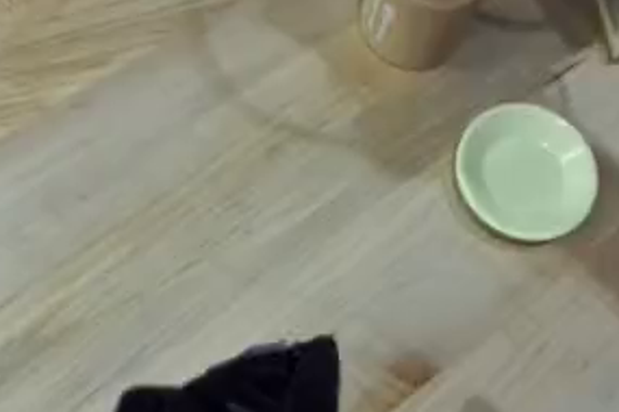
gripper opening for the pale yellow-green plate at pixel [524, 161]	3.1 in
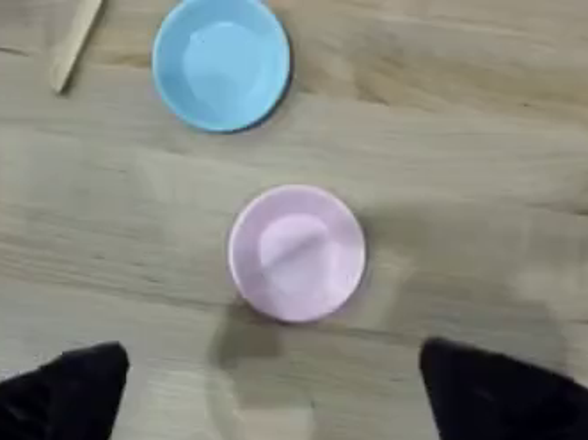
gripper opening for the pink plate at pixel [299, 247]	3.0 in
